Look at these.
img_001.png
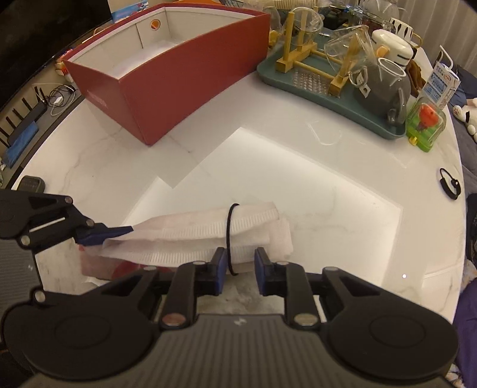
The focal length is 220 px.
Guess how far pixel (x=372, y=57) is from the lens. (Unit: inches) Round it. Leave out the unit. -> 9
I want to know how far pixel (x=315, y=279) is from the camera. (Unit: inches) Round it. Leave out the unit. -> 4
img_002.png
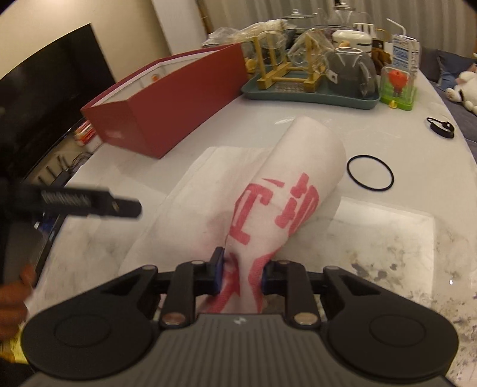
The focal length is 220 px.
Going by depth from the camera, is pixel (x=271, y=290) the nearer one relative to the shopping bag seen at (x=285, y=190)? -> Yes
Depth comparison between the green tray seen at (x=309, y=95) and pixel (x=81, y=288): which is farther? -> green tray seen at (x=309, y=95)
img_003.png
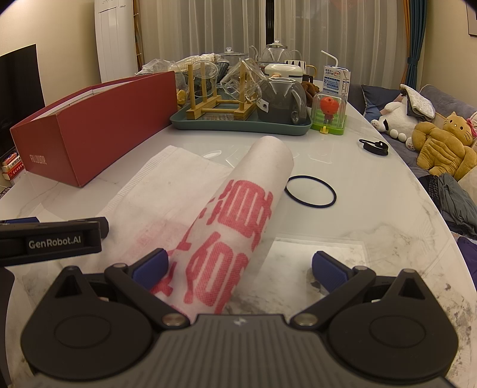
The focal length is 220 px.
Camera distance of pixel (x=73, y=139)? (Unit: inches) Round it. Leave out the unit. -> 8
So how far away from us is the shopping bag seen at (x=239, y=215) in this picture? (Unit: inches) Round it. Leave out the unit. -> 6
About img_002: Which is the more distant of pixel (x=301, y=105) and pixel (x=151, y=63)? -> pixel (x=151, y=63)
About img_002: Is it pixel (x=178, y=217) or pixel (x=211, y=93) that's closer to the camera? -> pixel (x=178, y=217)
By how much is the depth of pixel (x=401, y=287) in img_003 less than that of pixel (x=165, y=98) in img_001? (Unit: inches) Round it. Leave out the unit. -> 7
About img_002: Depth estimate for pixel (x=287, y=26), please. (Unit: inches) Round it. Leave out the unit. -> 18
